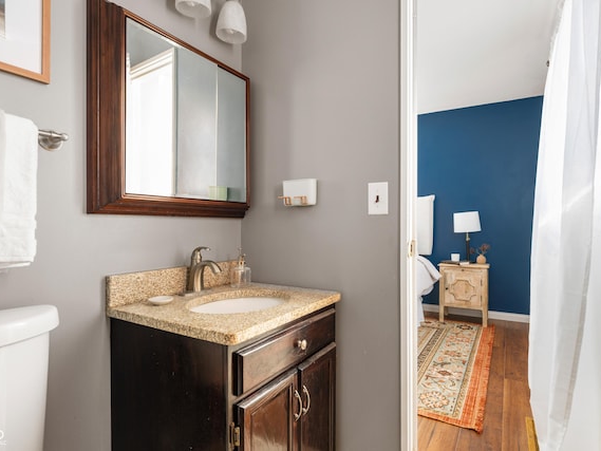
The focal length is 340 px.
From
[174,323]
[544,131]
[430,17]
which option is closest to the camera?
[174,323]

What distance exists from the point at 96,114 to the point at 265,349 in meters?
0.91

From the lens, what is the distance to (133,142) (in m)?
1.20

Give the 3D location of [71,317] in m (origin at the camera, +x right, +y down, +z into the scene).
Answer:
(-0.70, 0.28, 1.06)

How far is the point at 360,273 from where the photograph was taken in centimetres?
138

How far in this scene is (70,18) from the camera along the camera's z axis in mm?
1068

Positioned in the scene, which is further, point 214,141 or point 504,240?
point 504,240

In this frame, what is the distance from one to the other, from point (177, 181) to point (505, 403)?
7.27ft

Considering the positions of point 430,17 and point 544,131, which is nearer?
point 544,131

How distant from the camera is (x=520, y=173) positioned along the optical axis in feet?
12.2

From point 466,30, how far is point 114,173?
260 cm

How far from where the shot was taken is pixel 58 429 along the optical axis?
104 cm

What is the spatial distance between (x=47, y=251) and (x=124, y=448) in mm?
681

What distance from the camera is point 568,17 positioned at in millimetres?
1537

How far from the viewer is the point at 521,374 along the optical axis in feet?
7.83

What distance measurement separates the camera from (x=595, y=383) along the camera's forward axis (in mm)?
986

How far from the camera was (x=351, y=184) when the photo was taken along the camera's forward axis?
4.62 feet

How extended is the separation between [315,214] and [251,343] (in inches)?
26.8

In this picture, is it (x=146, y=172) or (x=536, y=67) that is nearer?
(x=146, y=172)

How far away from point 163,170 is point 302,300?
2.35 feet

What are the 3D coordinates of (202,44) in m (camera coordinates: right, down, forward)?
(-0.43, -0.79, 1.50)

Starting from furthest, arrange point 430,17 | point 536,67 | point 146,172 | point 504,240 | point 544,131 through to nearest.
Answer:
point 504,240
point 536,67
point 430,17
point 544,131
point 146,172

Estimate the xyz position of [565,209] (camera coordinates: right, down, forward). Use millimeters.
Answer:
(863, -51, 1079)
